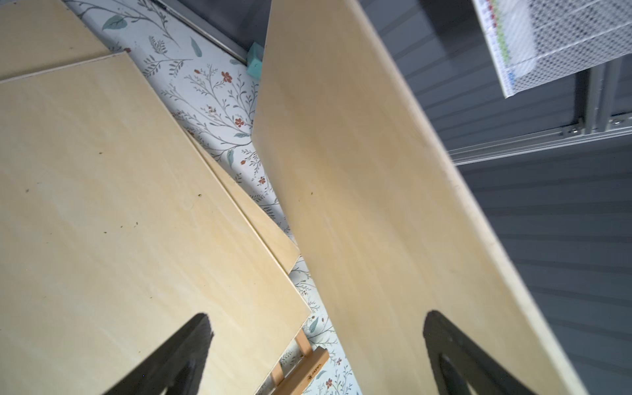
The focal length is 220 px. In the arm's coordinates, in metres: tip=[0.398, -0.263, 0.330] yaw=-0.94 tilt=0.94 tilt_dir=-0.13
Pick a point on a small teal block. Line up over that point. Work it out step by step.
Small teal block: at (254, 62)
Spot straight below the gripper: (176, 265)
Gap right in the picture ~ 0.097 m
Gap up in the picture ~ 0.325 m
Picture right, in the arm's axes = (cos(yaw), sin(yaw)) = (cos(-0.94), sin(-0.94)) = (0.590, -0.808)
Picture up, in the arm's axes = (-sin(yaw), cos(yaw)) = (0.808, 0.590)
Move = gap right * picture right + gap up * picture up = 0.097 * (0.590, -0.808) + 0.325 * (0.808, 0.590) = (0.320, 0.113) m
Goal = tip + move = (0.398, -0.263) + (0.320, 0.113) = (0.718, -0.150) m
Distance to move = sqrt(0.320**2 + 0.113**2) = 0.339 m
Lined up already (within 0.02 m)? 0.339 >= 0.02, so no
